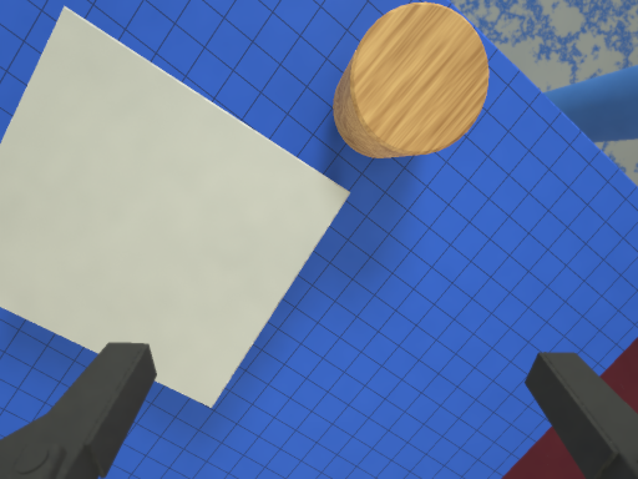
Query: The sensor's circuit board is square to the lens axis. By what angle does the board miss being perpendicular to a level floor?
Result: 77 deg
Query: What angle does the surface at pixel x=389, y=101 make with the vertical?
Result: 90 deg
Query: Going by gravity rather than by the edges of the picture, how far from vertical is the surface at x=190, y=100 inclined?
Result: 89 deg
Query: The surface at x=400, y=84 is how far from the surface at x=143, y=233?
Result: 12.6 cm
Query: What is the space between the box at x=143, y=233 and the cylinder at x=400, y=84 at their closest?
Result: 2.2 cm
